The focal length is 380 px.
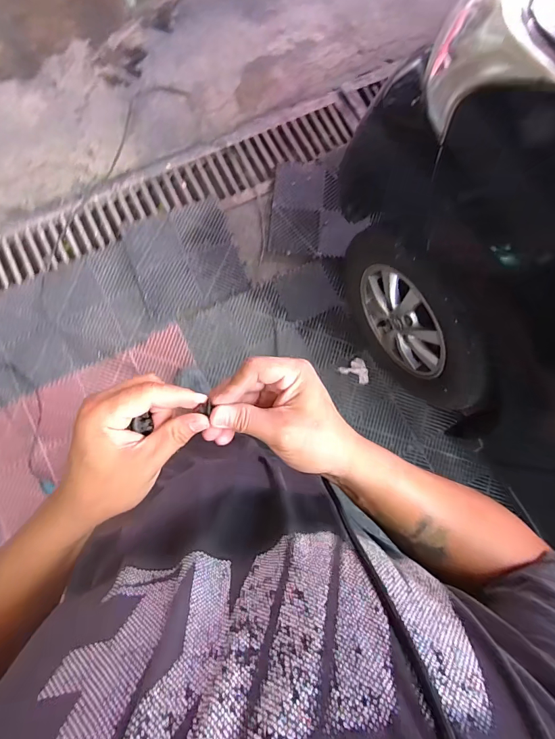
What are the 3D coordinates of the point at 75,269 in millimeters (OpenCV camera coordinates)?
(-750, -382, 1344)

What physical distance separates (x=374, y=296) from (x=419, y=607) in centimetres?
110.3

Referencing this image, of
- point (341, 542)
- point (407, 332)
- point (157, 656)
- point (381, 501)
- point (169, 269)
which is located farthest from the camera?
point (169, 269)

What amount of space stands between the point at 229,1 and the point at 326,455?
2056 mm

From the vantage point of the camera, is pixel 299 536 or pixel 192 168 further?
pixel 192 168

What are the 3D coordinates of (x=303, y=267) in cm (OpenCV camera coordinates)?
(9.7, -40.5, 143.8)

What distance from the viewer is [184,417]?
30.9 cm

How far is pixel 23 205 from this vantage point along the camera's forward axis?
1342 millimetres

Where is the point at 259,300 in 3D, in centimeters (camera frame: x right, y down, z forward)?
(-6.8, -27.6, 142.4)

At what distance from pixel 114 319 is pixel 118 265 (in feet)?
0.666

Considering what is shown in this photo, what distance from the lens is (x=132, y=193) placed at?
4.642ft

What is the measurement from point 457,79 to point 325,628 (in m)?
0.822

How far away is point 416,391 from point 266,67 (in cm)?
149.0

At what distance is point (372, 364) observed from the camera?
1444 mm

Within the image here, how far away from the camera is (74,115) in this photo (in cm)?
133.9

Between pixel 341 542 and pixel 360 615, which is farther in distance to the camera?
pixel 341 542

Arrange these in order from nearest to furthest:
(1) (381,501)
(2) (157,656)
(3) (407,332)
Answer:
(2) (157,656) → (1) (381,501) → (3) (407,332)

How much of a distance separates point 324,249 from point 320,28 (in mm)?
1069

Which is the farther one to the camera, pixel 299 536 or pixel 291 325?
pixel 291 325

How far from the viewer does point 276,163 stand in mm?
1471

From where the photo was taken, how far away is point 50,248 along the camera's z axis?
1349mm

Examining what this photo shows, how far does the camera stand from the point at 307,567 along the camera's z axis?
0.280 m

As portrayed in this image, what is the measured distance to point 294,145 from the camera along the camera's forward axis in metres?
1.493
